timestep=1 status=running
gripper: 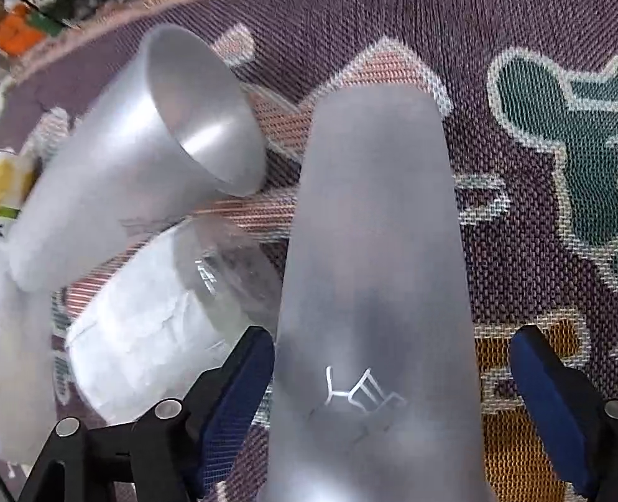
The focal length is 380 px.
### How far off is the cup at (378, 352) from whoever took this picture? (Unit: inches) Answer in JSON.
{"answer_in": 3.8}

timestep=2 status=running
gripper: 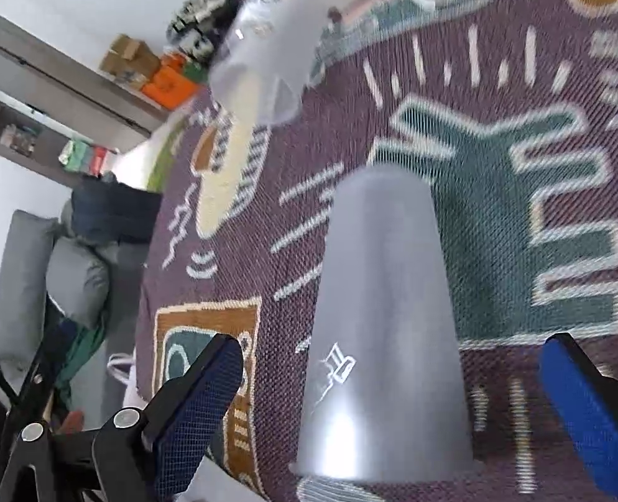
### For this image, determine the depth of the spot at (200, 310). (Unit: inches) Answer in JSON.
{"answer_in": 13.8}

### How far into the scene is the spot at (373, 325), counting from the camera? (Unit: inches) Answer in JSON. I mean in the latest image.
{"answer_in": 6.0}

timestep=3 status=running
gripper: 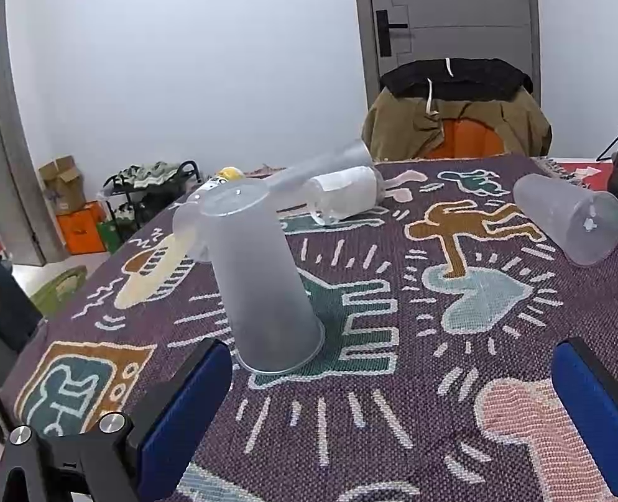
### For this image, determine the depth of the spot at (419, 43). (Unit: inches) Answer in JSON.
{"answer_in": 62.3}

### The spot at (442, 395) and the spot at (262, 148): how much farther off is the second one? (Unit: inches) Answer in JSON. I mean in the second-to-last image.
{"answer_in": 8.8}

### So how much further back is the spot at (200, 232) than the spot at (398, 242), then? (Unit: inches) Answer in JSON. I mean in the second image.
{"answer_in": 8.5}

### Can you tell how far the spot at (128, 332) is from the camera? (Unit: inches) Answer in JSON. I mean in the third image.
{"answer_in": 16.1}

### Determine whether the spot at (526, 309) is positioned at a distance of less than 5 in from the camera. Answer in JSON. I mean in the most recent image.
{"answer": false}

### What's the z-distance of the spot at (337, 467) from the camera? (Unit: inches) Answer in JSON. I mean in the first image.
{"answer_in": 3.5}

